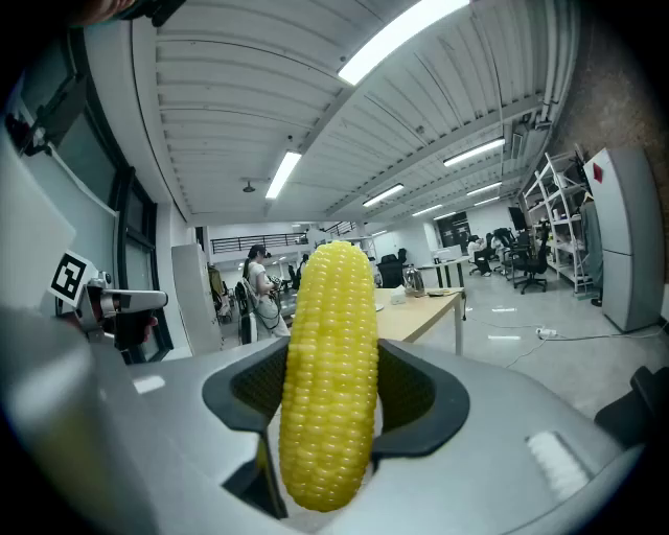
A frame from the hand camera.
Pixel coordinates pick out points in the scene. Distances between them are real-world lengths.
- line length the spot at (205, 341) to the spot at (234, 139): 280 centimetres.
- closest to lens, the spot at (234, 139) or the spot at (442, 221): The spot at (234, 139).
- the spot at (298, 204) vs the spot at (316, 315) closest: The spot at (316, 315).
- the spot at (245, 163) ↔ the spot at (442, 221) distance: 582 centimetres.
- the spot at (425, 193) distance from lens: 416 centimetres.
- depth at the spot at (245, 163): 197 centimetres.
